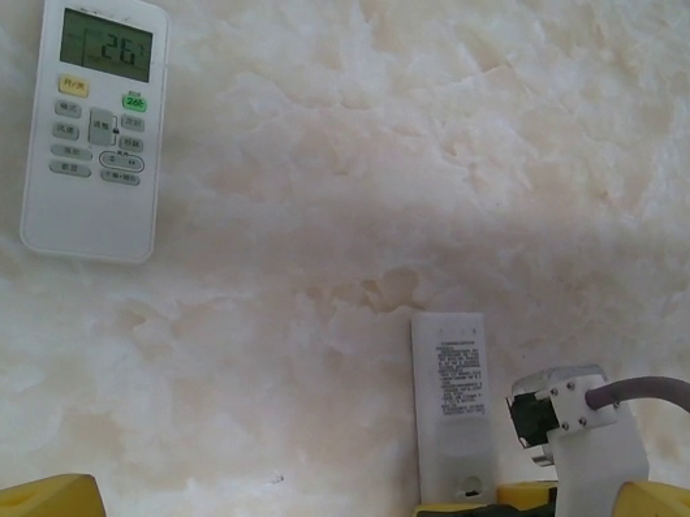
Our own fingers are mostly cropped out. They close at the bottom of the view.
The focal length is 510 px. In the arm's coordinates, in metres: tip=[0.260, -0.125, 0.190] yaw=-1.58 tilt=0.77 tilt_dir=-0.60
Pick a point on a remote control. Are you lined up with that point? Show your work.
Remote control: at (448, 391)
Spot straight below the gripper: (182, 439)
Offset right in the picture ≈ 0.147 m
Offset up in the picture ≈ 0.025 m
Picture right, in the arm's axes = (cos(yaw), sin(yaw)) = (cos(-1.58), sin(-1.58)) = (-0.009, -1.000)
Picture up, in the arm's axes = (-sin(yaw), cos(yaw)) = (1.000, -0.009)
Move = offset right · picture right + offset up · picture up = 0.147 · (-0.009, -1.000) + 0.025 · (1.000, -0.009) = (0.024, -0.147) m
Target = tip + move = (0.260, -0.125) + (0.024, -0.147) = (0.284, -0.272) m
Distance to move = √(0.024² + (-0.147)²) = 0.149 m
Lined up (within 0.02 m)? 0.149 ≥ 0.02, so no
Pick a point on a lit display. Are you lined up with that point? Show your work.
Lit display: at (107, 47)
Spot straight below the gripper: (182, 439)
Offset right in the picture ≈ -0.049 m
Offset up in the picture ≈ 0.183 m
Picture right, in the arm's axes = (cos(yaw), sin(yaw)) = (cos(-1.58), sin(-1.58)) = (-0.009, -1.000)
Picture up, in the arm's axes = (-sin(yaw), cos(yaw)) = (1.000, -0.009)
Move = offset right · picture right + offset up · picture up = -0.049 · (-0.009, -1.000) + 0.183 · (1.000, -0.009) = (0.183, 0.047) m
Target = tip + move = (0.260, -0.125) + (0.183, 0.047) = (0.443, -0.078) m
Distance to move = √(0.183² + 0.047²) = 0.189 m
Lined up (within 0.02 m)? 0.189 ≥ 0.02, so no
